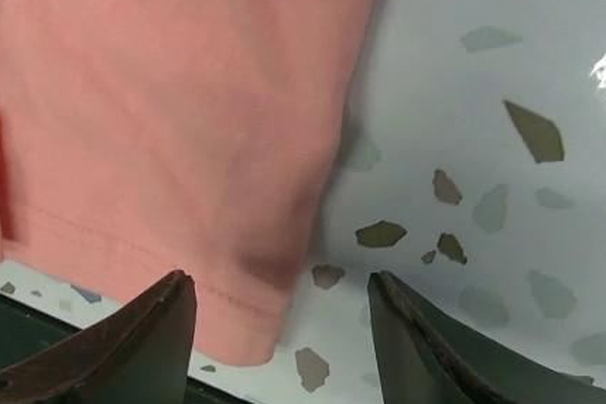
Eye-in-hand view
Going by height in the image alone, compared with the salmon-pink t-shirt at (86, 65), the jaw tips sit lower.
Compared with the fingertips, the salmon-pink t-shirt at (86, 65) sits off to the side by 54 millimetres left.
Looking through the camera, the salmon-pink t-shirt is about 154 millimetres away.
